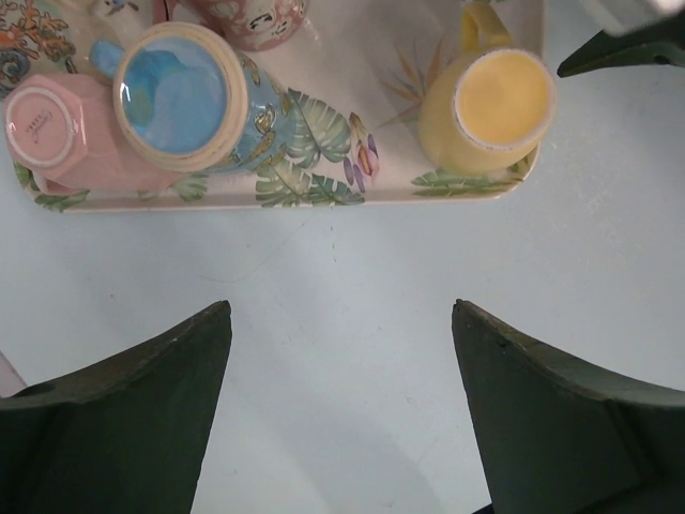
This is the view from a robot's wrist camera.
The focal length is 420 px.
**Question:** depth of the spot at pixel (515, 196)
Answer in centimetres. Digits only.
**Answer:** 33.6

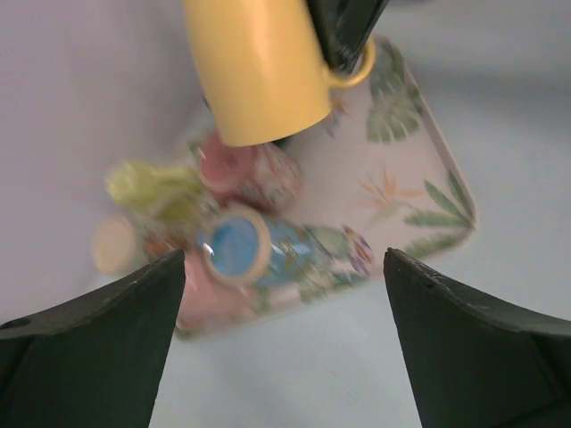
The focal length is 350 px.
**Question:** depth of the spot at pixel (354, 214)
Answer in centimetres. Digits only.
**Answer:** 42.9

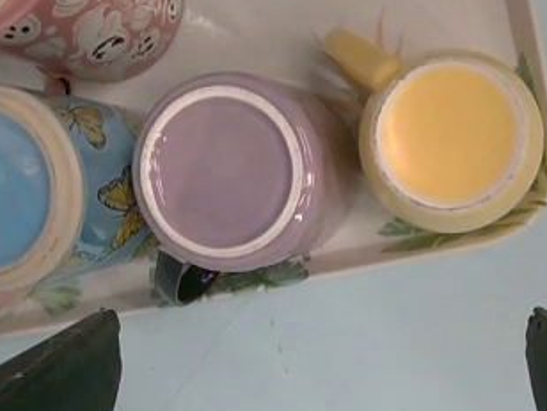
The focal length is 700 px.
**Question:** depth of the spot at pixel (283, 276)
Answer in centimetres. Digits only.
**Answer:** 36.2

